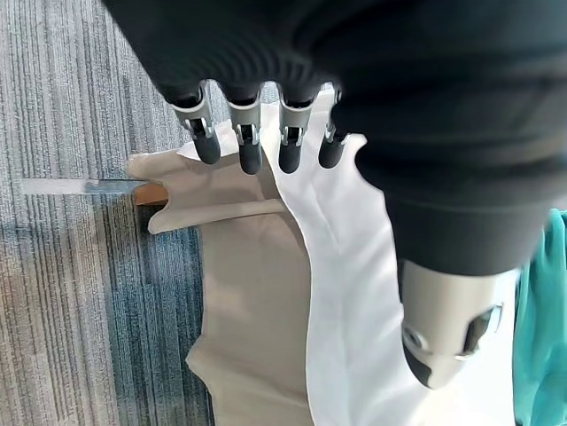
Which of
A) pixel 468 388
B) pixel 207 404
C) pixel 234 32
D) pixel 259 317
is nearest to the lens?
pixel 234 32

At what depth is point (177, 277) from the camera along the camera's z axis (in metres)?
0.552

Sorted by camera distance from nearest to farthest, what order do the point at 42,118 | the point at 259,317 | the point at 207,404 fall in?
the point at 259,317
the point at 42,118
the point at 207,404

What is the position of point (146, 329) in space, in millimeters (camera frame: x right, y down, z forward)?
(-262, 185, 512)

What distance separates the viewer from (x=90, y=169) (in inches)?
18.24

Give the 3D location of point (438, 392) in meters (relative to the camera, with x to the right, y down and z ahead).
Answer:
(0.102, 0.112, 0.190)

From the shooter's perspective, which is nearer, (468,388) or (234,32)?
(234,32)

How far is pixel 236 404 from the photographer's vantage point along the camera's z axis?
0.340m

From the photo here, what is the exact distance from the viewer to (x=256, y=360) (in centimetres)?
32.9

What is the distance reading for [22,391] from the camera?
15.66 inches

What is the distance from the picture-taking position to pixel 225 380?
34.4cm

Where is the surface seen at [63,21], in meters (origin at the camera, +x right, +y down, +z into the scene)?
(-0.364, -0.333, 0.442)

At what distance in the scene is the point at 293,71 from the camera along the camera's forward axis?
0.233ft

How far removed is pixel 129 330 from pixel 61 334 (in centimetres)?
9.6

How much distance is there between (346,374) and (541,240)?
0.622 ft

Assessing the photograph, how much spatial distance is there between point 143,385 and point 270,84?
2.431 ft

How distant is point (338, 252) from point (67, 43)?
21.67 inches

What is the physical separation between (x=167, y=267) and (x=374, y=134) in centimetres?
55.1

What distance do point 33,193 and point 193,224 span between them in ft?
0.914

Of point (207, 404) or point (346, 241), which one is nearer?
point (346, 241)

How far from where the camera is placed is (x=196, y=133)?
143 millimetres

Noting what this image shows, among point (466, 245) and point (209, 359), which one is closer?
point (466, 245)

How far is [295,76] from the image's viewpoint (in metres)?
0.074
